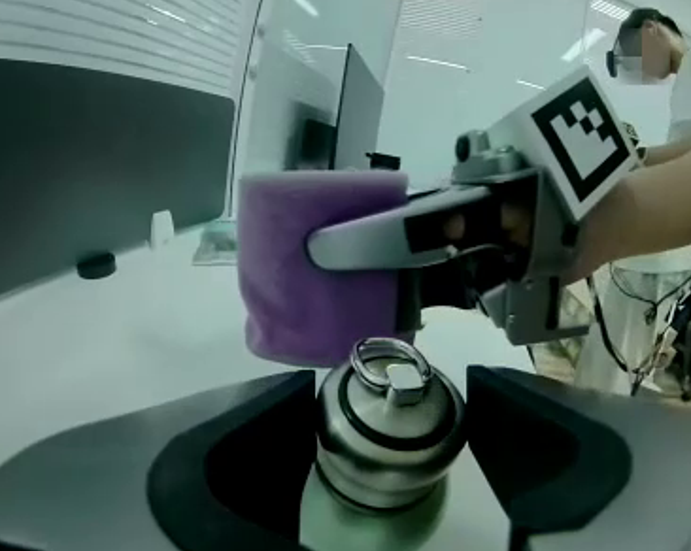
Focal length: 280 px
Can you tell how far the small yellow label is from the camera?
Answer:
I don't see a small yellow label.
